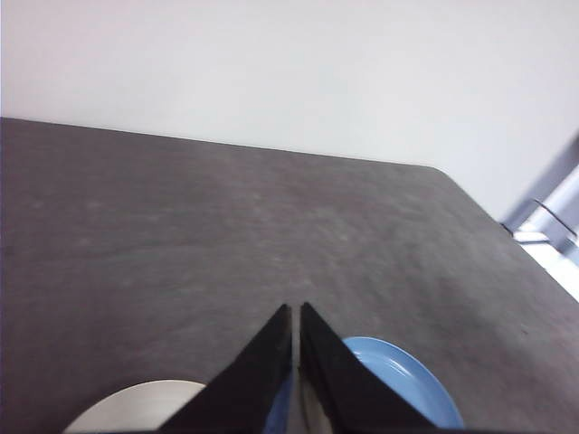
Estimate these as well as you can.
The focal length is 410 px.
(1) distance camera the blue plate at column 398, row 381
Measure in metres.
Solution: 0.538
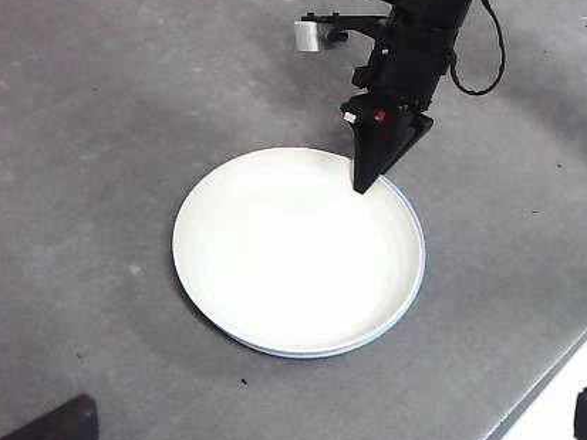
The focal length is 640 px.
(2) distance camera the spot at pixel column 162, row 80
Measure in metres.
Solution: 0.692
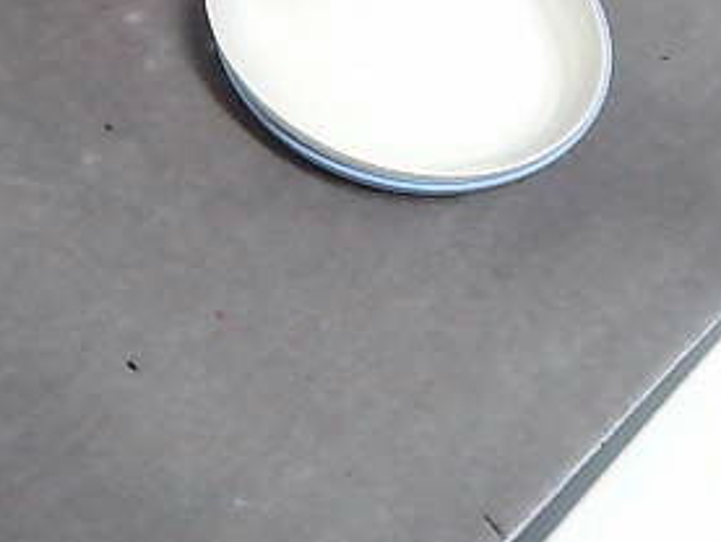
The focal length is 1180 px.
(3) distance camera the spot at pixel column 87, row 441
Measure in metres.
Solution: 0.475
